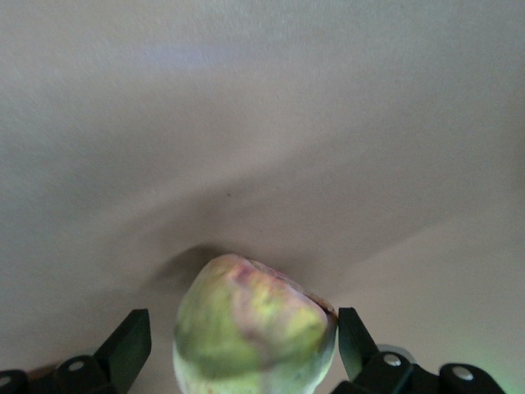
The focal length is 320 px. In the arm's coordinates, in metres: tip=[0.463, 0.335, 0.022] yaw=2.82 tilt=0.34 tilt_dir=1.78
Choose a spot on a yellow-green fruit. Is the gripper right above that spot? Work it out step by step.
Yellow-green fruit: pixel (254, 334)
Going straight down, the gripper lands at: (243, 313)
Offset right in the image ≈ 0.002 m
Offset up in the image ≈ 0.017 m, after correcting for the viewing angle (in raw pixels, the point is below the landing spot)
Image right, in the arm's axes = (cos(yaw), sin(yaw)) = (cos(2.82), sin(2.82)) = (-0.949, 0.316)
Image up, in the arm's axes = (-sin(yaw), cos(yaw)) = (-0.316, -0.949)
Move = offset right · image right + offset up · image up = 0.002 · (-0.949, 0.316) + 0.017 · (-0.316, -0.949) = (-0.007, -0.016) m
New position = tip + move = (0.463, 0.335) + (-0.007, -0.016) = (0.456, 0.319) m
Length of the move = √((-0.007)² + (-0.016)²) = 0.017 m
Lined up (within 0.02 m)? 0.017 < 0.02, so yes
